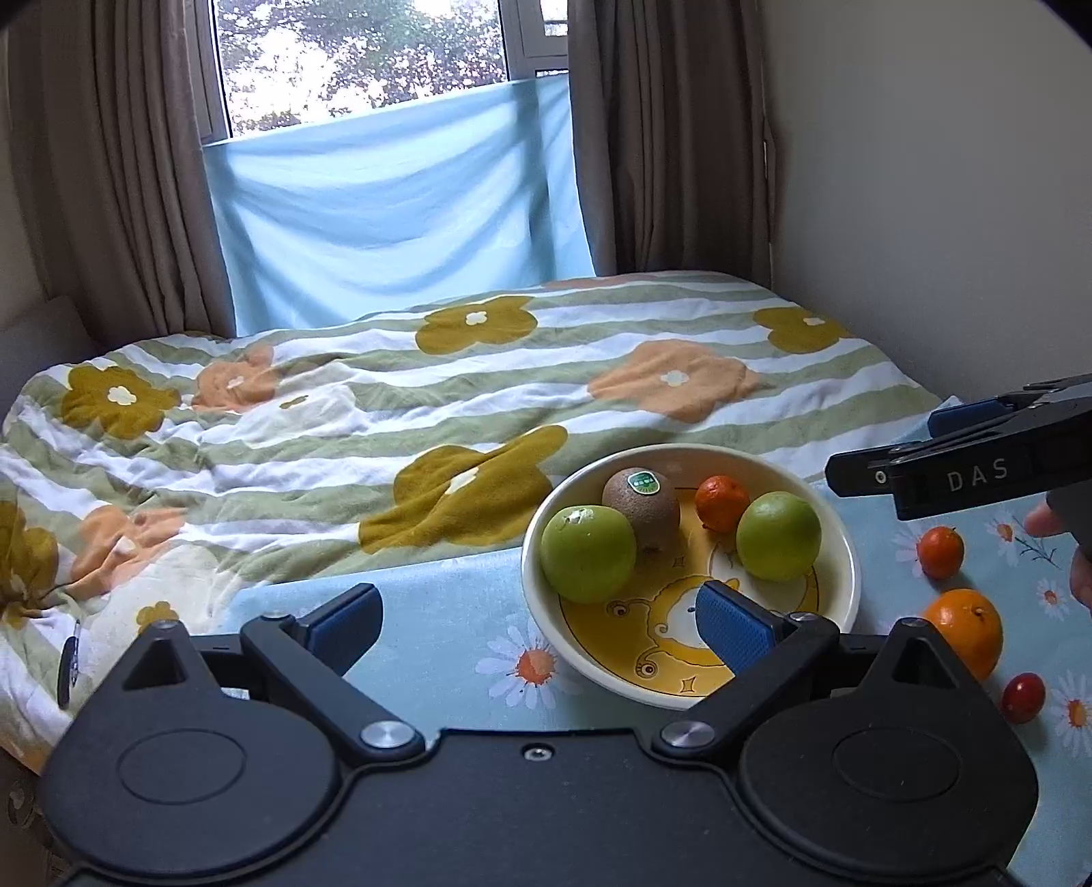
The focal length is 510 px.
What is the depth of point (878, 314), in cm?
96.7
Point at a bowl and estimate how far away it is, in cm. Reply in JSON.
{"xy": [639, 645], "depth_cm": 26.7}
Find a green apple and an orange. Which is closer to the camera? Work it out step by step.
Green apple: pixel (589, 543), depth: about 27.2 cm
Orange: pixel (722, 500), depth: about 30.6 cm
Comparison: 27.2 < 30.6
Answer: green apple
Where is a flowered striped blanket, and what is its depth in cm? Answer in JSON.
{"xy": [172, 472], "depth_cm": 79.4}
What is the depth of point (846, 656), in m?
0.09
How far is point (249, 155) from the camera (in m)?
1.10
